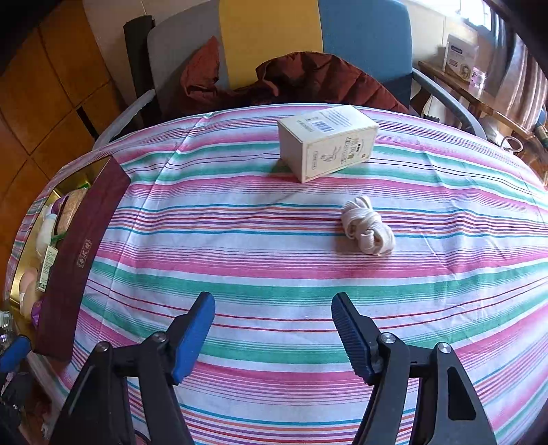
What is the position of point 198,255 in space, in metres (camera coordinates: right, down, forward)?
(-0.064, 0.014, 0.175)

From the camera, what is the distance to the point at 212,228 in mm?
189

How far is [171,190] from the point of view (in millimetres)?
228

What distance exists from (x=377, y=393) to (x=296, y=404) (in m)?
0.089

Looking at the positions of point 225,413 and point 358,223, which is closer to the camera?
point 225,413

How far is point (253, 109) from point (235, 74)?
56.1 centimetres

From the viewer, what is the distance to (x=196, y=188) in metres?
0.219

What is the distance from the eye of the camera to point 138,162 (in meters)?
0.274

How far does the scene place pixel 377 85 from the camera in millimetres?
336

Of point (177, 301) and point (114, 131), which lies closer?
point (177, 301)

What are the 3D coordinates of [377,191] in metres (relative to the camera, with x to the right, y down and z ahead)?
(0.107, -0.049, 0.193)

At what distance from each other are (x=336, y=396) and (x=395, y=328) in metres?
0.065

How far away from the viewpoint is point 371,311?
0.447 ft

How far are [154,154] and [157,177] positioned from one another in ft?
0.198

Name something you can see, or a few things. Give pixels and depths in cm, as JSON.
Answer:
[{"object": "bench", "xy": [274, 284], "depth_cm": 15.6}, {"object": "white box", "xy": [325, 140], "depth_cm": 17.0}]

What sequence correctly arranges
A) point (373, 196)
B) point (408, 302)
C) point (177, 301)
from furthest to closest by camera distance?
point (373, 196), point (177, 301), point (408, 302)

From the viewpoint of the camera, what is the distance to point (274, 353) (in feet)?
0.423

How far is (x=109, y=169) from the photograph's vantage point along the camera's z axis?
20.7cm
